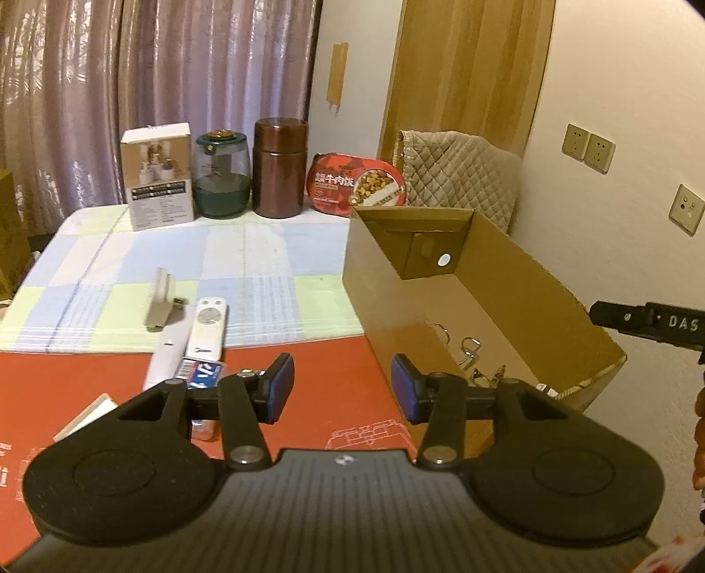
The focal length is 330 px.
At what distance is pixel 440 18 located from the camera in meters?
0.573

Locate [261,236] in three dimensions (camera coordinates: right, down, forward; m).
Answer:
(-0.154, -0.083, 0.597)

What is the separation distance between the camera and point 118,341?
0.350 m

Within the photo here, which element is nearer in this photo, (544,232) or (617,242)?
(617,242)

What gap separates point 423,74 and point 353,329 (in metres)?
0.624

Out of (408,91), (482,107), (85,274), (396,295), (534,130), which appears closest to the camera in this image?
(396,295)

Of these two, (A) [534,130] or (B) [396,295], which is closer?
(B) [396,295]

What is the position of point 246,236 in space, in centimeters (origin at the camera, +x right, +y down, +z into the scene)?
(-18.1, -8.3, 59.4)

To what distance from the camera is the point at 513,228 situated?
981 mm

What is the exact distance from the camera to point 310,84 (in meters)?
1.286

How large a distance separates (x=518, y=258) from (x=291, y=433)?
367mm

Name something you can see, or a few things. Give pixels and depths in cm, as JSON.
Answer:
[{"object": "red food tub", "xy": [354, 185], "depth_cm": 67.0}, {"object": "white carton", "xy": [157, 175], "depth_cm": 51.6}, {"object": "green jar", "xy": [222, 174], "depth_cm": 58.3}, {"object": "beige block", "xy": [161, 304], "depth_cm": 36.0}, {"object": "open cardboard box", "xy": [498, 282], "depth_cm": 46.3}, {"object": "white remote", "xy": [208, 329], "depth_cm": 38.1}]

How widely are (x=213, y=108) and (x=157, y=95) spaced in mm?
272

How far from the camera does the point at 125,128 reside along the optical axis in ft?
3.559

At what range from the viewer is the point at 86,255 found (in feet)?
1.547

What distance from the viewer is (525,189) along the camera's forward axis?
2.995 ft

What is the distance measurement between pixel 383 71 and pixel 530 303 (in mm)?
634

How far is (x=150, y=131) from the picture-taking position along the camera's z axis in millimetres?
503
